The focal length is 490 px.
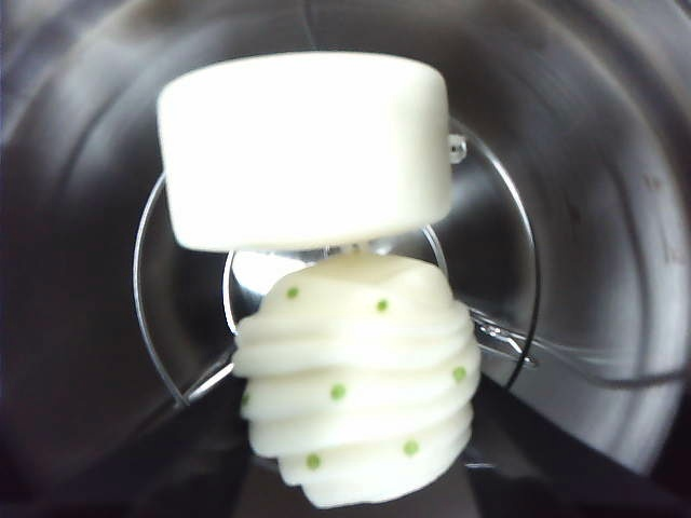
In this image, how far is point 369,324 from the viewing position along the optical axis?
3.36 inches

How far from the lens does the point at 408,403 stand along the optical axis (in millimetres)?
86

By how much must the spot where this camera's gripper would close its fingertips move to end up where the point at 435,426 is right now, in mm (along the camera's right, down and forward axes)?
(14, 1, -35)

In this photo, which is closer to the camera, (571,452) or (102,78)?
(571,452)

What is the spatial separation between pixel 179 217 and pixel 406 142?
4.5 centimetres

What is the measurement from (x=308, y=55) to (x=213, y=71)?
0.017 meters

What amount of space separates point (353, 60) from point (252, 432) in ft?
0.229

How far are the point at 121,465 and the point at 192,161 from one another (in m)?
0.051

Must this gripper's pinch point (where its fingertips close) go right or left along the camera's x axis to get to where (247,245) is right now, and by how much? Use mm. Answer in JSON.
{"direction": "left", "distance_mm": 20}

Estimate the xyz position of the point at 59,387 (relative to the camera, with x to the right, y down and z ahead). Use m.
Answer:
(-0.076, 0.034, 0.126)

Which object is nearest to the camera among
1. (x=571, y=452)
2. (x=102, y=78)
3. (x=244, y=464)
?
(x=571, y=452)

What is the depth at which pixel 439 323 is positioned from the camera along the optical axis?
9.1 centimetres

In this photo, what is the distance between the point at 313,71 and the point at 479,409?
0.071m

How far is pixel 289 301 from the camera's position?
0.091 metres

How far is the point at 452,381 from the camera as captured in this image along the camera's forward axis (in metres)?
0.091

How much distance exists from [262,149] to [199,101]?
1.4cm

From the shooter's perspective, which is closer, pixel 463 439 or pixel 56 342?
pixel 463 439

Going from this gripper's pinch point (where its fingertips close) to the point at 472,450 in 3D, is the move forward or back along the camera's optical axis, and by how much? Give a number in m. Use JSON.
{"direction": "back", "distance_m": 0.020}

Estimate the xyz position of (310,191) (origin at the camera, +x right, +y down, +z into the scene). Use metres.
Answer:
(-0.008, -0.011, 0.085)

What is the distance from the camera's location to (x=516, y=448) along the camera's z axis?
0.081 meters

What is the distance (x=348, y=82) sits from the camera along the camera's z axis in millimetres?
83

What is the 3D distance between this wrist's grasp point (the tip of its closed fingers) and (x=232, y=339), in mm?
43

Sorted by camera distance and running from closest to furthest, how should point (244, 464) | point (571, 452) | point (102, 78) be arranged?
point (571, 452) < point (244, 464) < point (102, 78)

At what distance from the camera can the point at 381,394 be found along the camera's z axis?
0.279 ft

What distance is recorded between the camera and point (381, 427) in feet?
0.282

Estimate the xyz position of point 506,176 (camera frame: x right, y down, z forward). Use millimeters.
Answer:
(42, -22, 134)

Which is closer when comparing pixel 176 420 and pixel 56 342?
pixel 176 420
